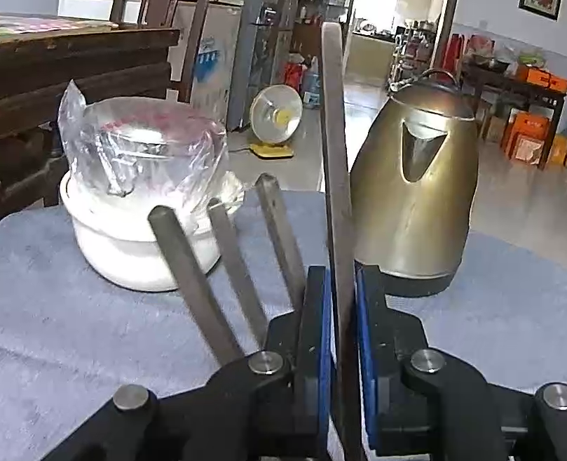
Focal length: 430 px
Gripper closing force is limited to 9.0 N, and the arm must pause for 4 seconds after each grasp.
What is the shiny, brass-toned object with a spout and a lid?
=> It is a metal kettle.
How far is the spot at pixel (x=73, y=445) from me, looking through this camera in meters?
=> approx. 0.062 metres
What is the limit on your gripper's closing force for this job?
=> 9.0 N
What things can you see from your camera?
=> I see a kettle, a white bowl with something wrapped in clear plastic, several long grey sticks, a cloth-covered table, a fan and some orange boxes.
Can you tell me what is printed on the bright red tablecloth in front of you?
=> The tablecloth is not red; it is a plain grey-blue with no print visible.
